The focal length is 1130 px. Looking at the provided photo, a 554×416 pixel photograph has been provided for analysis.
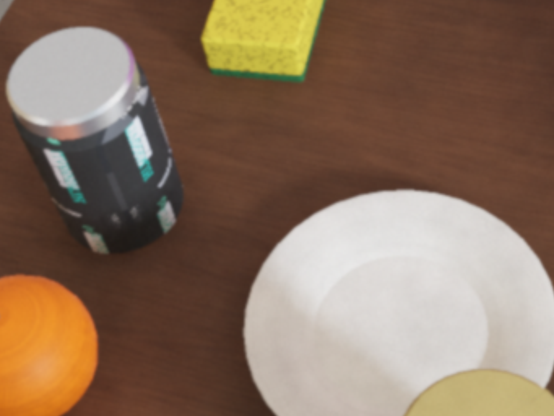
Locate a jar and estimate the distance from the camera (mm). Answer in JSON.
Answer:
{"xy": [96, 138], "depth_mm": 579}

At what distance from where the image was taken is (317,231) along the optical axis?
25.18 inches

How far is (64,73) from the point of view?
1.915 ft

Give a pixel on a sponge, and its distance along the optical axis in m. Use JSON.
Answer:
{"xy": [268, 8], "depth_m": 0.716}

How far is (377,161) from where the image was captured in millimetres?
679

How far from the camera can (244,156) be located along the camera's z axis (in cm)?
69.5

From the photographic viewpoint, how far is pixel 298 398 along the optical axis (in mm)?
585

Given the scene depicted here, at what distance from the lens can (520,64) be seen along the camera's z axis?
70.8 centimetres
